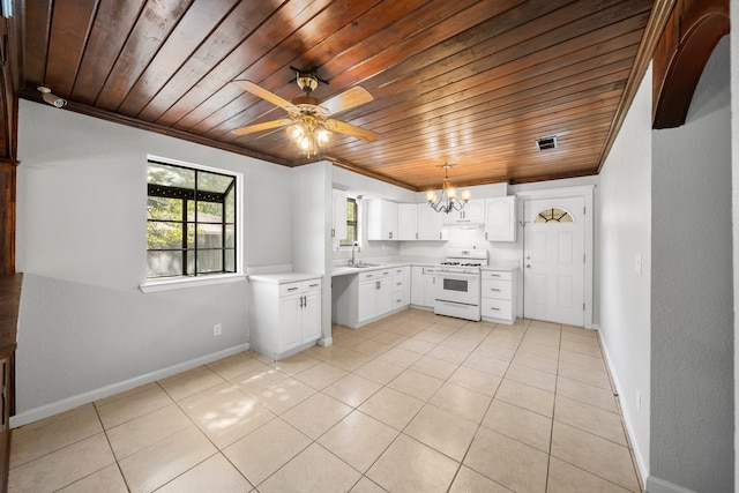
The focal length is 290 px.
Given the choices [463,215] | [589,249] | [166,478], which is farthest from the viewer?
[463,215]

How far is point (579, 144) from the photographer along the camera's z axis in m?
3.31

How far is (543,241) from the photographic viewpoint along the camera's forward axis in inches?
190

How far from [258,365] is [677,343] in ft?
11.0

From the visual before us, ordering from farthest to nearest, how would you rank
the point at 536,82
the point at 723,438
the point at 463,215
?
the point at 463,215
the point at 536,82
the point at 723,438

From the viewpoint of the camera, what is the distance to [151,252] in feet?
9.87

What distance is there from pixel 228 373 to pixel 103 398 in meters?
0.97

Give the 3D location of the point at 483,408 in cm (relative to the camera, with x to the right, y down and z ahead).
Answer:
(94, 133, 240)

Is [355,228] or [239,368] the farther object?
[355,228]

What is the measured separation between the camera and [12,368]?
2.12 meters

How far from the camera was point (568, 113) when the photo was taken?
8.20 feet

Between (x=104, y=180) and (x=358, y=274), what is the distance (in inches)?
121

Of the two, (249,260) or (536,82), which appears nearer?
(536,82)

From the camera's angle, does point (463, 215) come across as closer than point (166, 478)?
No

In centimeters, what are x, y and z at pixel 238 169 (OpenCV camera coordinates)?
(-157, -93, 349)

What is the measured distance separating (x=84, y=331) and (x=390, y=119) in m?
3.18

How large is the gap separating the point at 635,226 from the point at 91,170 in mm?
4207

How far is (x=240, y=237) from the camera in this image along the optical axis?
3576 mm

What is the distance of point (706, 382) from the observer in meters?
1.45

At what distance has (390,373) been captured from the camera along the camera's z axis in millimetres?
3010

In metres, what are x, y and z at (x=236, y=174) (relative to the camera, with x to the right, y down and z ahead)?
(-1.62, -0.87, 3.55)

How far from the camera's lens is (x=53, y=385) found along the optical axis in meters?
2.30

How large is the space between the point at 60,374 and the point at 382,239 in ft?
14.3
